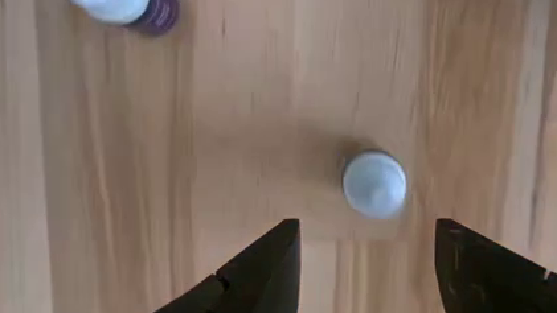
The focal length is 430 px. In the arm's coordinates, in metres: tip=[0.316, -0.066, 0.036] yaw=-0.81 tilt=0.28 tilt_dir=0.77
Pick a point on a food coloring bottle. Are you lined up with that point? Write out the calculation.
Food coloring bottle: pixel (373, 184)
Where the gripper would land: (367, 227)
Error right in the image: about 0.002 m
Error up in the image: about 0.012 m
Image right, in the arm's axes = (cos(yaw), sin(yaw)) = (cos(-0.81), sin(-0.81)) = (0.689, -0.724)
Image up, in the arm's axes = (-sin(yaw), cos(yaw)) = (0.724, 0.689)
Move = error right * image right + error up * image up = 0.002 * (0.689, -0.724) + 0.012 * (0.724, 0.689) = (0.010, 0.007) m
Target = tip + move = (0.316, -0.066) + (0.010, 0.007) = (0.326, -0.059) m
Distance to move = sqrt(0.010^2 + 0.007^2) = 0.012 m
Lined up (within 0.02 m)? 0.012 < 0.02, so yes
